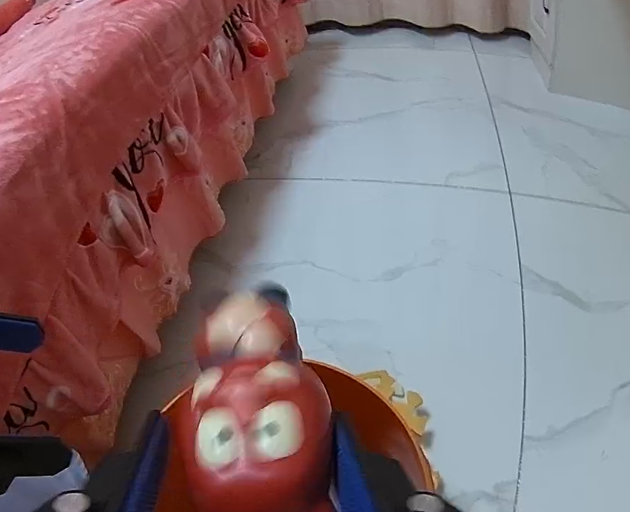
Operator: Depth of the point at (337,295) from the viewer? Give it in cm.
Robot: About 77.7 cm from the camera.
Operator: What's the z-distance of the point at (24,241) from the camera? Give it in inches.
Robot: The point at (24,241) sits about 15.4 in away.
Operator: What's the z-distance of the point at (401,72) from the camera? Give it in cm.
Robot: Its depth is about 128.5 cm.
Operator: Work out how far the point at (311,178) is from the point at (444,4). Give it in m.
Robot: roughly 1.015 m
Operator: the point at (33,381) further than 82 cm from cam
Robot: no
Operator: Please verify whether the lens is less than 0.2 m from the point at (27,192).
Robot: no
